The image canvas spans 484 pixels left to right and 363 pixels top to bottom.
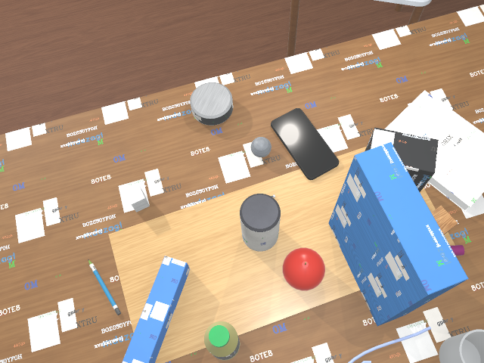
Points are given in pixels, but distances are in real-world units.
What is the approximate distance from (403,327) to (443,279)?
0.931 ft

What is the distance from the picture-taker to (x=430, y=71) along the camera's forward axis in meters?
1.038

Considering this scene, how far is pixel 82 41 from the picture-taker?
2033 mm

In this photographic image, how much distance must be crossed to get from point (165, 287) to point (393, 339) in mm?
389

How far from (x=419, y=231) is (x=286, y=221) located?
33.4 cm

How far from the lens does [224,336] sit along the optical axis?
2.361ft

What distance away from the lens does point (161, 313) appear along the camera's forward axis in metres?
0.813

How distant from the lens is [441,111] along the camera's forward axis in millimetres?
971

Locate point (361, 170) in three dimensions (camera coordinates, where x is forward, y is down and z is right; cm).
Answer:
(65.3, -1.4, 15.6)

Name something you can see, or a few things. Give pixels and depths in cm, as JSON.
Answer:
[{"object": "bottle", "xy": [221, 340], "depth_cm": 71.8}]

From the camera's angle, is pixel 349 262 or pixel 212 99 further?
pixel 212 99

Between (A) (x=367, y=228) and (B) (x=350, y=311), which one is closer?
(A) (x=367, y=228)

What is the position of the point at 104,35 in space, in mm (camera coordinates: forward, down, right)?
(2040, -597, -563)

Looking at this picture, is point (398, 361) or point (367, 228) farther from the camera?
point (398, 361)

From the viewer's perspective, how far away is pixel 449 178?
915 millimetres

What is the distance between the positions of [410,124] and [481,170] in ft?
0.504

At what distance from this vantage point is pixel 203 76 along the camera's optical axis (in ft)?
6.371

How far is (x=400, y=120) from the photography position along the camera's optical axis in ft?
3.171
